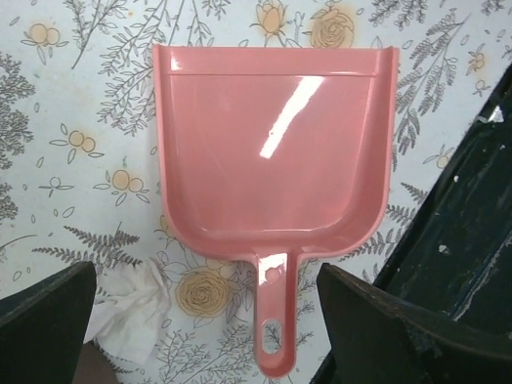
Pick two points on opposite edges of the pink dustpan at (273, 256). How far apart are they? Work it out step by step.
Real size ≈ 20.3 cm
Edges: (272, 376), (275, 49)
Size in the image = √((275 - 272)² + (376 - 49)²) = 327 px
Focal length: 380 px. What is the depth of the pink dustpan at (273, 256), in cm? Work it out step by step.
Depth = focal length × real size / size in the image = 380 × 20.3 / 327 = 23.6 cm
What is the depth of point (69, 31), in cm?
21.7
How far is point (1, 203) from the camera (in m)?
0.245
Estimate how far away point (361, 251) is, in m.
0.275
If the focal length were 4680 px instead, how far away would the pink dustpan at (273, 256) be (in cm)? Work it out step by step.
Depth = focal length × real size / size in the image = 4680 × 20.3 / 327 = 290.5 cm
